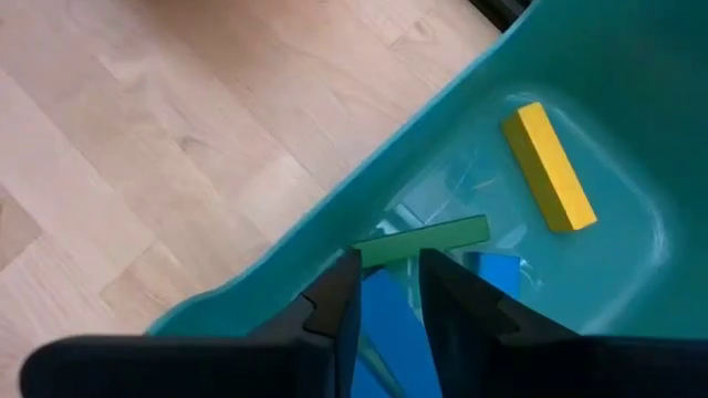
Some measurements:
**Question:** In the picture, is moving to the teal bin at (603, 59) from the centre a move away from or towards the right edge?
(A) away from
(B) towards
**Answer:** (B) towards

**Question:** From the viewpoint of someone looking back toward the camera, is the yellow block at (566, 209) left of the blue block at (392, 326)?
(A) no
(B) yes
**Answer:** (B) yes

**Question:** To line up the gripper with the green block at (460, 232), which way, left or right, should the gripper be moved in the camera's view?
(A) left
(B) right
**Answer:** (B) right

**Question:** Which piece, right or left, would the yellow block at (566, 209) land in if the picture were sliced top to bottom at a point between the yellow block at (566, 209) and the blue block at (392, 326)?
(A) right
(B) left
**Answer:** (A) right

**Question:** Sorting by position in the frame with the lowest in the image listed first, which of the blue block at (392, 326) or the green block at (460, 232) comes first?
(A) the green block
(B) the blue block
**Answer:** (B) the blue block

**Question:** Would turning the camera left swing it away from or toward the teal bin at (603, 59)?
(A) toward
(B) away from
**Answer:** (B) away from

